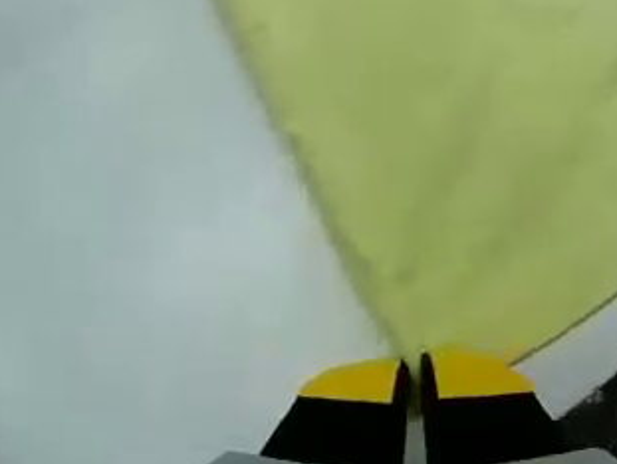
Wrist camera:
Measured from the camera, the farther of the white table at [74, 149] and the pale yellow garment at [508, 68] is the white table.
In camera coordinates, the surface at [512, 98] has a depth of 138 mm.
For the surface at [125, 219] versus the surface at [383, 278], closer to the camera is the surface at [383, 278].
